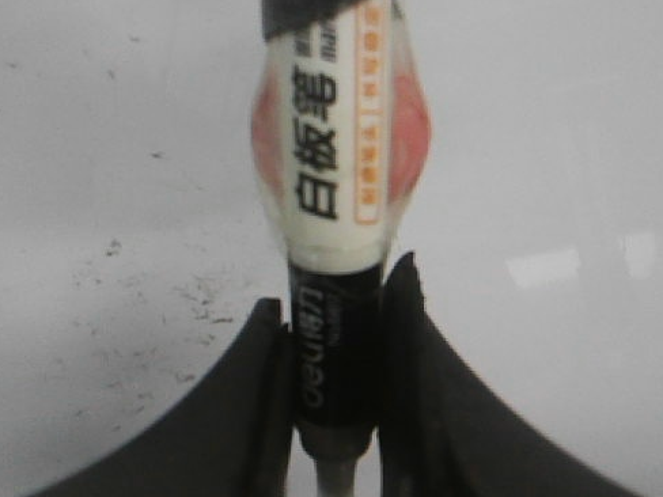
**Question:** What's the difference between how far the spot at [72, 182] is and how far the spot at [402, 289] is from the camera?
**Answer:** Just about 4.5 inches.

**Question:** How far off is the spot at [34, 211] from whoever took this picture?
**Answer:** I'd say 9.1 inches.

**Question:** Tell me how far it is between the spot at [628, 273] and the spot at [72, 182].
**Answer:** Roughly 8.3 inches.

